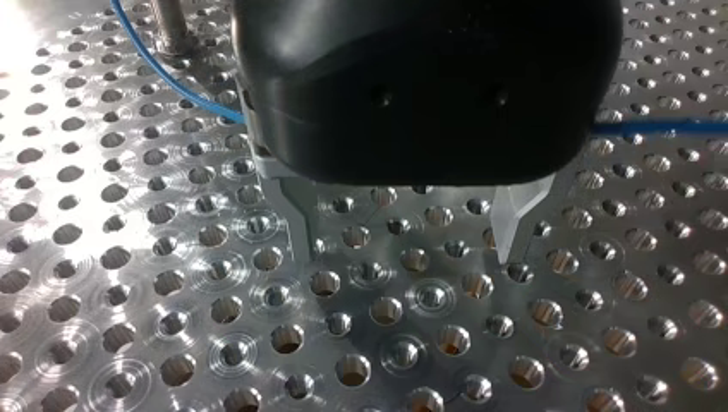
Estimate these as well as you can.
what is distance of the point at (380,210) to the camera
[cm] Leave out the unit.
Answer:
17.2
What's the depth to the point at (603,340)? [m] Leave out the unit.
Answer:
0.142
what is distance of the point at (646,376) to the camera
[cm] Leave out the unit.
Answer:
13.5
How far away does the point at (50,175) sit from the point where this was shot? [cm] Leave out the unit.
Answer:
18.1
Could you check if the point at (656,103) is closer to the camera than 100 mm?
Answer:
Nope.
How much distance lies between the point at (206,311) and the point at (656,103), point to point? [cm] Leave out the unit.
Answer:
18.8
